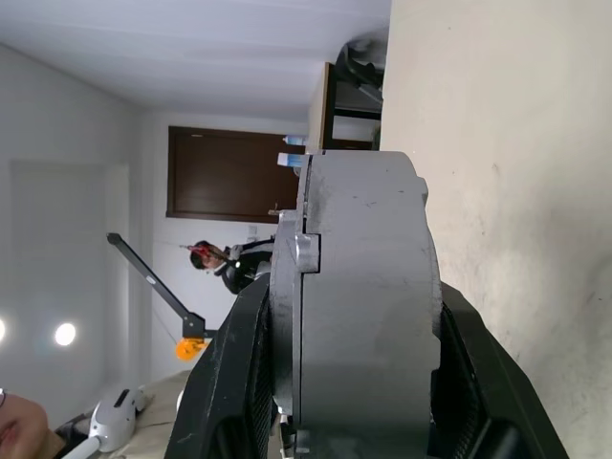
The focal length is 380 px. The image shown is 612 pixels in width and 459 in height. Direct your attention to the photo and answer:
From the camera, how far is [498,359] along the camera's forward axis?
0.216 ft

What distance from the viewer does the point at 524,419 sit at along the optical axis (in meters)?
0.060

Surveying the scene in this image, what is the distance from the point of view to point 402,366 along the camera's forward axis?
6.7 centimetres

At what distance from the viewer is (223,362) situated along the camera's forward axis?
0.065 metres

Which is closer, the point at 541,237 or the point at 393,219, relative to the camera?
the point at 393,219

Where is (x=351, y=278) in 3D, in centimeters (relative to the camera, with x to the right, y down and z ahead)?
(0.9, 0.9, 7.0)

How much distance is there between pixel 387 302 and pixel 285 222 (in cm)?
3.0

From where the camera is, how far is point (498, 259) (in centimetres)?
26.6

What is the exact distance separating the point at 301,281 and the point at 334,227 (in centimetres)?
1.3

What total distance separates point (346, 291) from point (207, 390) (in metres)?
0.029

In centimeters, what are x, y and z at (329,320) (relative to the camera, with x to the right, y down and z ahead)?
(0.5, 1.7, 6.9)

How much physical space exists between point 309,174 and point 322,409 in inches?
1.93

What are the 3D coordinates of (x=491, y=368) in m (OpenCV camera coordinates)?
(0.033, 0.024, 0.064)

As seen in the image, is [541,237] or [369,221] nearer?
[369,221]

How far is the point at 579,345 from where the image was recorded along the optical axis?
190mm

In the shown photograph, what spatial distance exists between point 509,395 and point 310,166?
60 mm

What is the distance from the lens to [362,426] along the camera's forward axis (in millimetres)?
69

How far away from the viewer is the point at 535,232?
230 millimetres

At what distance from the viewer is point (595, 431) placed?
177 millimetres

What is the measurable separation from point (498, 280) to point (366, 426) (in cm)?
23.1

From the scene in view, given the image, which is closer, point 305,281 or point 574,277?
point 305,281
